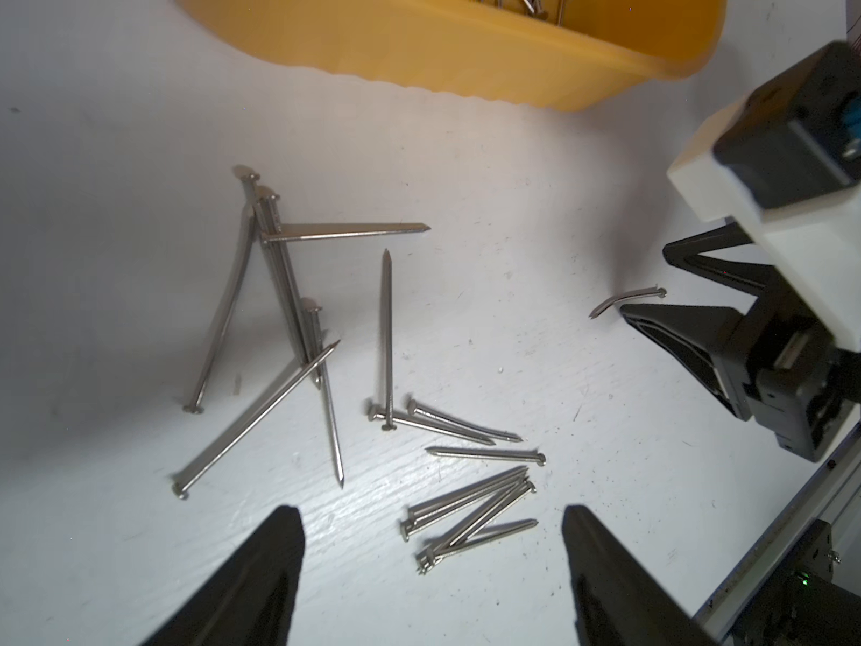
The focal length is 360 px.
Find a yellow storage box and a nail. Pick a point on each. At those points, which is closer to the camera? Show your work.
Yellow storage box: pixel (468, 48), depth ≈ 12.4 cm
Nail: pixel (447, 451), depth ≈ 18.0 cm
Depths: 12.4 < 18.0
Closer to the camera: yellow storage box
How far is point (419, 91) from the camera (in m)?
0.168
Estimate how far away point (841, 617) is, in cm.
33.3
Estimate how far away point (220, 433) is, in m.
0.135
